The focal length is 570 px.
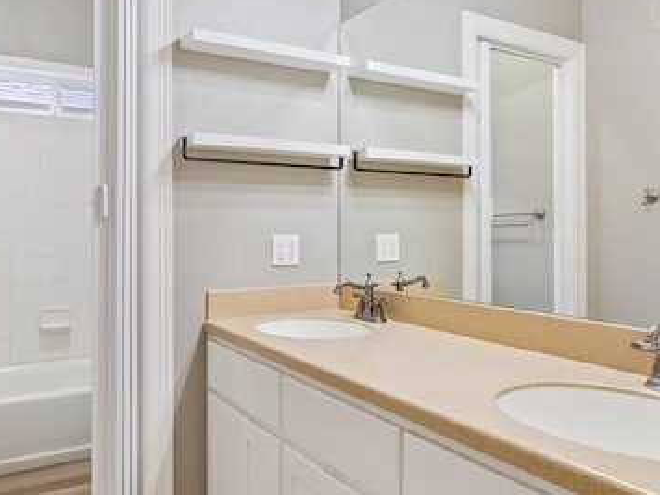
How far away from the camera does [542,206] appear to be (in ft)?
5.04

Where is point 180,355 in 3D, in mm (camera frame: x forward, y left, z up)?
(1941, 502, -359)

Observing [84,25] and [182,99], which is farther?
[84,25]

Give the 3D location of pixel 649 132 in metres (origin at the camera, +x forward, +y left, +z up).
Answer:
(1.23, -0.70, 0.25)

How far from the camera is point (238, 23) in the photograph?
201cm

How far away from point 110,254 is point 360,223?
903mm

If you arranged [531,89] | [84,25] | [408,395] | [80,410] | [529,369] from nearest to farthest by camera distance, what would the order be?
[408,395] → [529,369] → [531,89] → [80,410] → [84,25]

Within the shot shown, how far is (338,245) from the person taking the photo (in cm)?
224

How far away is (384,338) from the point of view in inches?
65.4

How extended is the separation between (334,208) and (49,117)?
205 centimetres

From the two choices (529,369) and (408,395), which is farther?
(529,369)

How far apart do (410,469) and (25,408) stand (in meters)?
2.25

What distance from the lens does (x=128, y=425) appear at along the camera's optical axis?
1.87 m

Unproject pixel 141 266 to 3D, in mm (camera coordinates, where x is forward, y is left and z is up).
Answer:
(1849, 607, -57)

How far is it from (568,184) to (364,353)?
67 cm

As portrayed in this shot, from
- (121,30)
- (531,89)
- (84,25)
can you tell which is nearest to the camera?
(531,89)

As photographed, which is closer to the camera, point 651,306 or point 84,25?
point 651,306

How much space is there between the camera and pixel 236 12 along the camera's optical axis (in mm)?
1998

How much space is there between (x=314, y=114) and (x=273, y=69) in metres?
0.23

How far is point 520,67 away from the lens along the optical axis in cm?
155

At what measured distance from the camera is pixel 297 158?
212cm

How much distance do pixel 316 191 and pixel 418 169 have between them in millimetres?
404

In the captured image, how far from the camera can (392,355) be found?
1.42m
